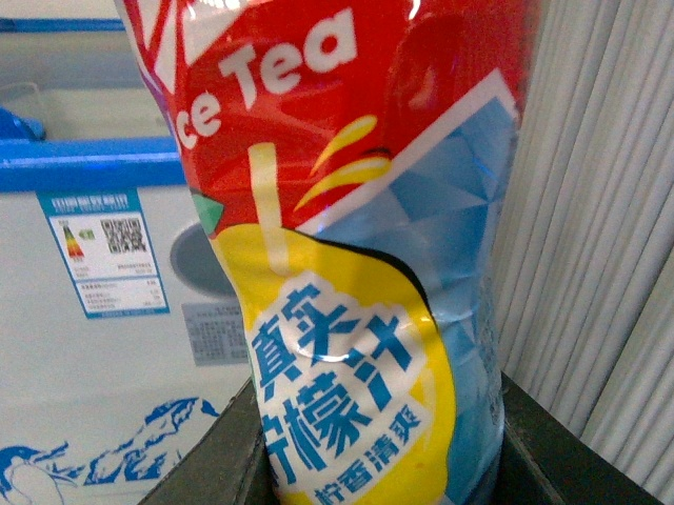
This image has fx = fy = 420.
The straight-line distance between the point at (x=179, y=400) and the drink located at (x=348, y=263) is 40.4 cm.
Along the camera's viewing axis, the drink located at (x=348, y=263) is 6.0 cm out.
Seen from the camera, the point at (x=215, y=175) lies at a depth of 6.3 cm.
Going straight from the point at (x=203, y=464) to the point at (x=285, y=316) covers 2.6 cm.
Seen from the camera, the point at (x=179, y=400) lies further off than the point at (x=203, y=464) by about 34.2 cm.
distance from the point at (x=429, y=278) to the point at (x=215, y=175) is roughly 3.5 cm
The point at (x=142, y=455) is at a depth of 44.9 cm.
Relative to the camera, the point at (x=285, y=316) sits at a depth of 6.4 cm.
